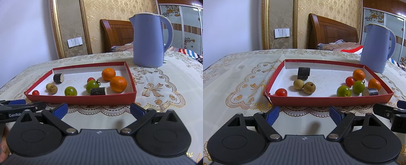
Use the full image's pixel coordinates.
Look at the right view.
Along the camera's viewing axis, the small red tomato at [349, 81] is 25.7 cm out.
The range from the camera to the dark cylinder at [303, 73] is 27.3 cm.
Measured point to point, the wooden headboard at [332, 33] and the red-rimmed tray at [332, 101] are 146.9 cm apart.
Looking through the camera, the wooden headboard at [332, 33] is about 136.4 cm away.
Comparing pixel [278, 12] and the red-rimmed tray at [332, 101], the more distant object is pixel [278, 12].
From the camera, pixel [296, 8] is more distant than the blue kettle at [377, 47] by 49.8 cm.
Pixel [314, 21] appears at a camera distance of 105.8 cm.
